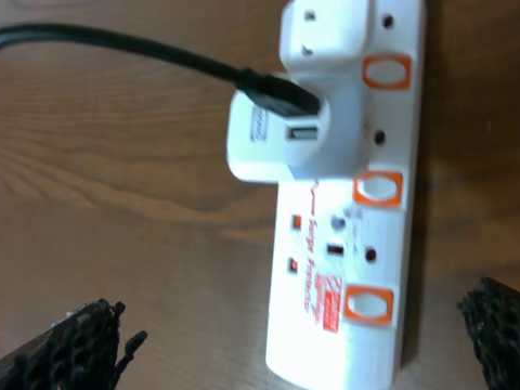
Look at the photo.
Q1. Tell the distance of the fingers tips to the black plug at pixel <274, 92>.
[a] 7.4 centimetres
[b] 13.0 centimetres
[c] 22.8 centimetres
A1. [a] 7.4 centimetres

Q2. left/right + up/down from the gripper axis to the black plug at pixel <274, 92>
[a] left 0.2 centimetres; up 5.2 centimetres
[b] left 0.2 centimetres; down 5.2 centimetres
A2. [a] left 0.2 centimetres; up 5.2 centimetres

